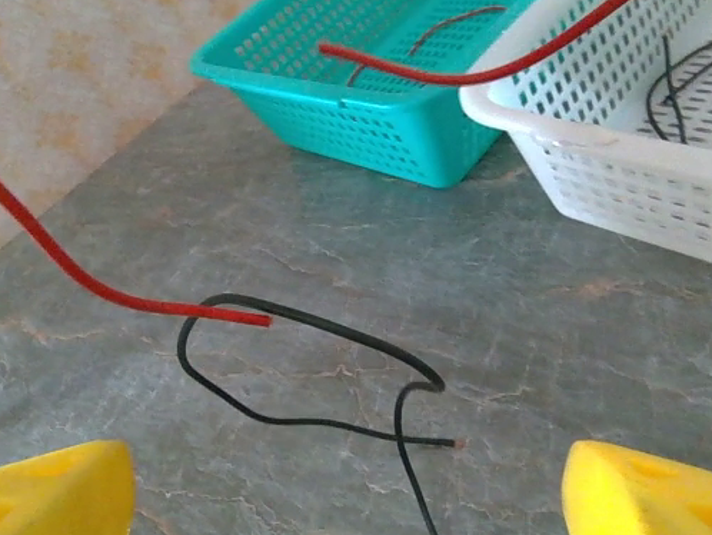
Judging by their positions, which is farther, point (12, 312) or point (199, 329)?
point (12, 312)

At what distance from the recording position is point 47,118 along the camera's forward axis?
0.645m

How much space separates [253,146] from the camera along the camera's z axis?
0.538 m

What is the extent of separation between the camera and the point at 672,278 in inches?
11.84

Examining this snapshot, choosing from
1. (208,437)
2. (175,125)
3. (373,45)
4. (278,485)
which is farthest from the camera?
(175,125)

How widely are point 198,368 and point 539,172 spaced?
250mm

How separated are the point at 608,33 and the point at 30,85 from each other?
598mm

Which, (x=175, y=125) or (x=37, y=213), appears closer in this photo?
(x=175, y=125)

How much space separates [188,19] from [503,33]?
1.790 ft

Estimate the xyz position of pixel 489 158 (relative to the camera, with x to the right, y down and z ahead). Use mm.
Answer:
(98, -81, 411)

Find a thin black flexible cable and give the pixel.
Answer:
[313, 422]

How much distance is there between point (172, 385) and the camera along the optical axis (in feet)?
1.226

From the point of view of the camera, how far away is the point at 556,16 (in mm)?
323

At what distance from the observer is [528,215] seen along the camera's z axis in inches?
14.31

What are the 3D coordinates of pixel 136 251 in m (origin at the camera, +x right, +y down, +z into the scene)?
(-0.195, -0.015, 0.491)

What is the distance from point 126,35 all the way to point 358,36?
318mm

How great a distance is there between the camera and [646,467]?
0.268 ft

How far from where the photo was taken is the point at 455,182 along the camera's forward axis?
39.6 cm
